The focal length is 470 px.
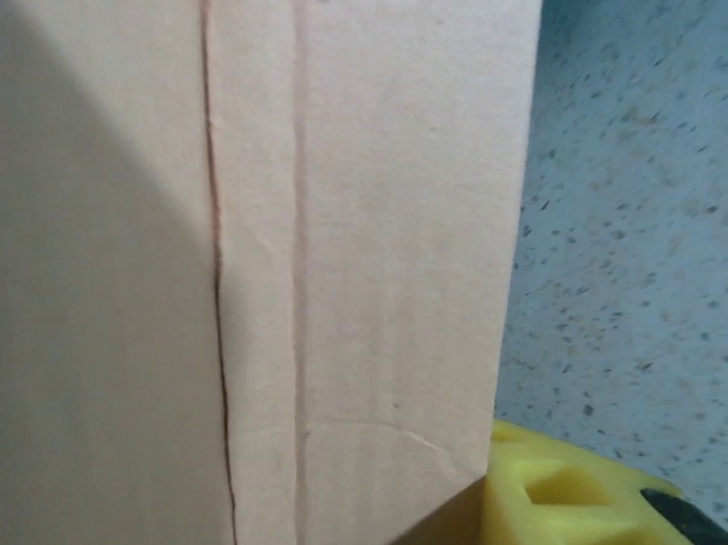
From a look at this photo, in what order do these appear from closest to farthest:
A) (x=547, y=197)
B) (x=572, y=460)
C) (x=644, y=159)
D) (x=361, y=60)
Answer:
(x=361, y=60) < (x=572, y=460) < (x=644, y=159) < (x=547, y=197)

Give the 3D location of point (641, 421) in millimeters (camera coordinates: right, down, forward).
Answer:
(90, 48, 152)

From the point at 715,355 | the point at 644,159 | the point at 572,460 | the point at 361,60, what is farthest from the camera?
the point at 644,159

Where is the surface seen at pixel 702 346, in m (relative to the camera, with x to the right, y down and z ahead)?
(0.104, 0.023, 0.144)

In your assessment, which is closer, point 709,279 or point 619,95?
point 709,279

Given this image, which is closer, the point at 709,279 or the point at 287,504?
the point at 287,504

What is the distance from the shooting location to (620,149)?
168 millimetres

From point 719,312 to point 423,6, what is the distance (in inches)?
5.67

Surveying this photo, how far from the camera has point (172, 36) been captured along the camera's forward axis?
0.146ft

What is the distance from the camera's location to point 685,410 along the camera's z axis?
5.68 inches

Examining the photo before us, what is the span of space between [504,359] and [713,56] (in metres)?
0.126

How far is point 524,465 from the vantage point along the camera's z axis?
0.070m

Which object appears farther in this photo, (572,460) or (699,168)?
(699,168)

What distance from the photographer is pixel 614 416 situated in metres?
0.158

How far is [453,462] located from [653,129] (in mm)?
153

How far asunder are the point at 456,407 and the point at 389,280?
0.019 m

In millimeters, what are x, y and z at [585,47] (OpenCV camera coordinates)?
(87, -89, 183)

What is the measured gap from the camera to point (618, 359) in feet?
0.523

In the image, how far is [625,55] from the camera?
172mm

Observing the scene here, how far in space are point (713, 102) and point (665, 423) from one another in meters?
0.104

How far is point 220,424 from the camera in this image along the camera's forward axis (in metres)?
0.057

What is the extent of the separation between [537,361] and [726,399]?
0.058 metres

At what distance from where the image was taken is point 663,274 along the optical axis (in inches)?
6.04
